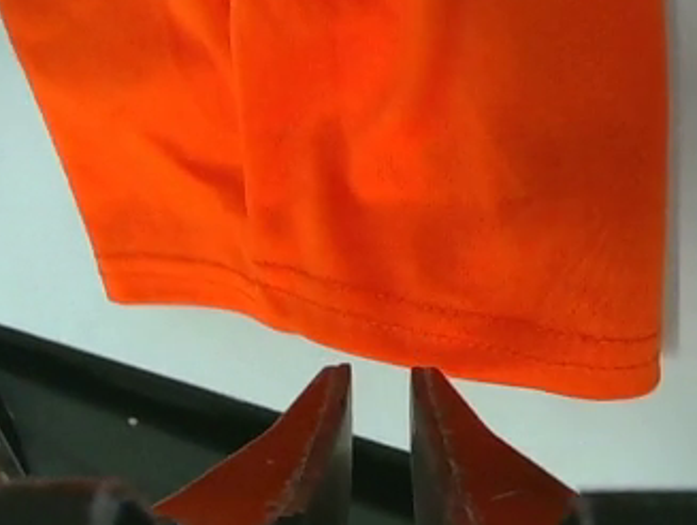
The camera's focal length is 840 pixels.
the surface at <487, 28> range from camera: 167 mm.
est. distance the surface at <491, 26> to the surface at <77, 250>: 262 mm.
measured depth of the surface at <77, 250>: 378 mm.
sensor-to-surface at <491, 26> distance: 167 mm.
